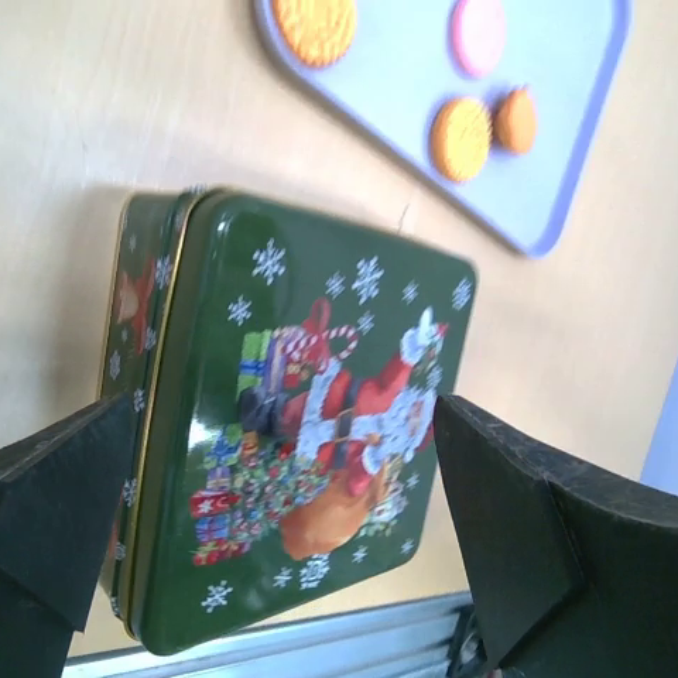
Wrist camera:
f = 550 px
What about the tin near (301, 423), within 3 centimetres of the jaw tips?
no

